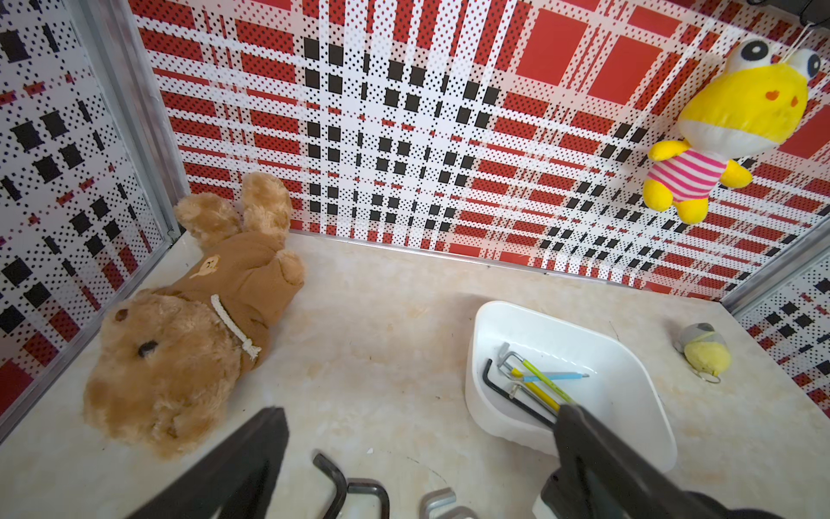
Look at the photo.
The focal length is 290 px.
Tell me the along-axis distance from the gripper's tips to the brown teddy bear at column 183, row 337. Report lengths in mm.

140 mm

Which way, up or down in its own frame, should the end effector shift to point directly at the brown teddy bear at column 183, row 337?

down

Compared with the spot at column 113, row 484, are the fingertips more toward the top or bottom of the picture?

top

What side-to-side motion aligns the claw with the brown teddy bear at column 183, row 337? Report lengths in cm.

21.1 cm left

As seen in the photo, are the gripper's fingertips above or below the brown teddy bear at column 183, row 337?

below

